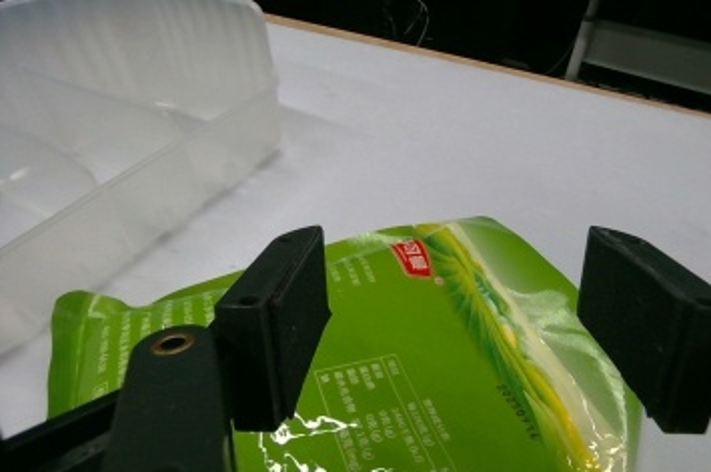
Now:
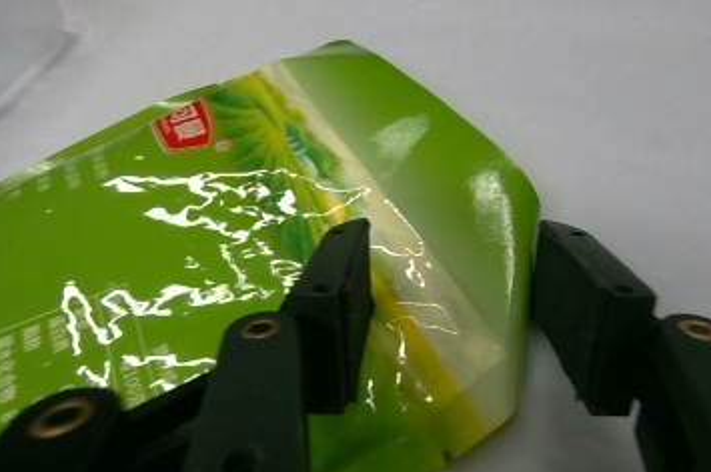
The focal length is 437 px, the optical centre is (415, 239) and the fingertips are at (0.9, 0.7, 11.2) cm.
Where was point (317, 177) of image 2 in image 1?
[497, 314]
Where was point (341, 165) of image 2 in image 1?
[510, 308]
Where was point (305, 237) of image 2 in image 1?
[495, 349]
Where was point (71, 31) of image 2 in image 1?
[279, 148]
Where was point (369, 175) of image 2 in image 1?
[526, 318]
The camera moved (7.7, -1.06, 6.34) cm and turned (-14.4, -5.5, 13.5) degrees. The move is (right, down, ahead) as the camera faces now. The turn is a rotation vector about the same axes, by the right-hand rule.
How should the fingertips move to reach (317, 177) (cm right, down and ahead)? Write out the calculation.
In image 1: (497, 314)
Lens distortion: small
Corrected for the turn = (497, 314) rotated by (14.4, 5.5, -13.5) degrees = (543, 178)
Shift in x = 543 - 317 = 226 px
Pixels from centre = 543 - 415 = 128 px
Depth = (focal length * move right - pixels from centre * move ahead) / shift = (437 * 7.7 - 128 * 6.34) / 226 = (3364.9 - 811.52) / 226 = 2553.38 / 226 = 11.3 cm
Right of the camera = (x - centre x) * depth / focal length = (317 - 415) * 11.3 / 437 = -2.5 cm
Down from the camera = (y - centre y) * depth / focal length = (177 - 239) * 11.3 / 437 = -1.6 cm
Offset = (right, down, depth) - fingertips = (-2.5, -1.6, 11.3) - (0.9, 0.7, 11.2) = (-3.4, -2.3, 0.1) cm
Between the fingers? no
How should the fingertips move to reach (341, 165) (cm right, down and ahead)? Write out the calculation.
In image 1: (510, 308)
Lens distortion: small
Corrected for the turn = (510, 308) rotated by (14.4, 5.5, -13.5) degrees = (556, 169)
Shift in x = 556 - 341 = 215 px
Pixels from centre = 556 - 415 = 141 px
Depth = (focal length * move right - pixels from centre * move ahead) / shift = (437 * 7.7 - 141 * 6.34) / 215 = (3364.9 - 893.94) / 215 = 2470.96 / 215 = 11.5 cm
Right of the camera = (x - centre x) * depth / focal length = (341 - 415) * 11.5 / 437 = -1.9 cm
Down from the camera = (y - centre y) * depth / focal length = (165 - 239) * 11.5 / 437 = -1.9 cm
Offset = (right, down, depth) - fingertips = (-1.9, -1.9, 11.5) - (0.9, 0.7, 11.2) = (-2.8, -2.6, 0.3) cm
Between the fingers? no
